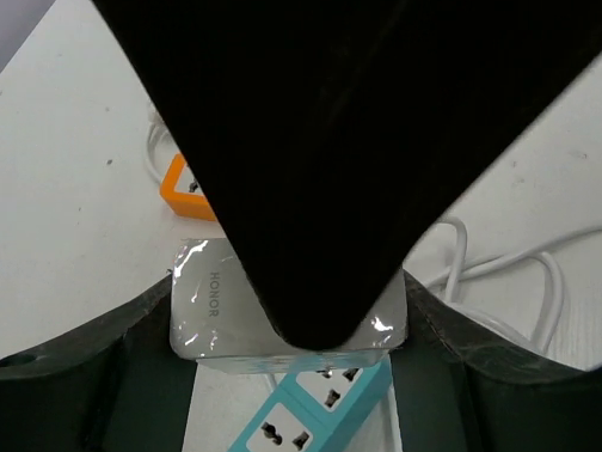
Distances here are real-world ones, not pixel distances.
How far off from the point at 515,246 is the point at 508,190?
50 mm

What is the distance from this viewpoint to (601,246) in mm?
338

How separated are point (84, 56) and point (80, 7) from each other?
0.100 metres

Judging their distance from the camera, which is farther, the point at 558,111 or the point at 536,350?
the point at 558,111

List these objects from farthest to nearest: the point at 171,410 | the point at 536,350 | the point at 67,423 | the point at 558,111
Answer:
the point at 558,111, the point at 536,350, the point at 171,410, the point at 67,423

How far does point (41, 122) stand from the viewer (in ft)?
1.714

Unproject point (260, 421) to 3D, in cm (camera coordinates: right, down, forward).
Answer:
(-2.5, 12.3, 29.5)

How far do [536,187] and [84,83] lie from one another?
48.7cm

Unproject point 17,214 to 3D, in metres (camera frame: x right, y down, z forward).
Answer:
(-0.279, -0.011, 0.466)

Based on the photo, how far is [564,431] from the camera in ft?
0.146

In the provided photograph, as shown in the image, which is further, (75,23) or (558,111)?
(75,23)

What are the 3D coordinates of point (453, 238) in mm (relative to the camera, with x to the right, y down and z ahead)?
(119, 10, 364)

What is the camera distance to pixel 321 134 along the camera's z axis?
67 millimetres

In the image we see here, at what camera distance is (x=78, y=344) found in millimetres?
85

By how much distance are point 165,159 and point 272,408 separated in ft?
0.877

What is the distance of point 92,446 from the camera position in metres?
0.070

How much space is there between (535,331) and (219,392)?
230 mm

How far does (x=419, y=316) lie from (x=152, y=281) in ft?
1.110

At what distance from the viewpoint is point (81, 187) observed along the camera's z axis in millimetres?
466

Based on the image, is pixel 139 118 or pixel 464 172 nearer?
pixel 464 172

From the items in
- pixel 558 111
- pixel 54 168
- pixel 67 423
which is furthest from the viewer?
pixel 54 168

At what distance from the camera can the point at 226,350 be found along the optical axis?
0.345 ft

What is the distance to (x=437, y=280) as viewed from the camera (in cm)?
34.9
